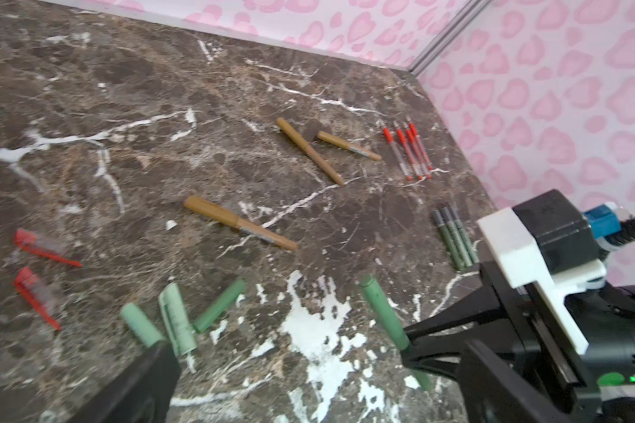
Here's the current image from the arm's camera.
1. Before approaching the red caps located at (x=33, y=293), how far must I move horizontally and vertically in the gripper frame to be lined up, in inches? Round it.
8 inches to the left; 3 inches down
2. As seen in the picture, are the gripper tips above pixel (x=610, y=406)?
yes
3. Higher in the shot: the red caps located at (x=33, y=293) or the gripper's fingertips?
the red caps located at (x=33, y=293)
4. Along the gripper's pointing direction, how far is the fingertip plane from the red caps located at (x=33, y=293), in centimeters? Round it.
11 centimeters
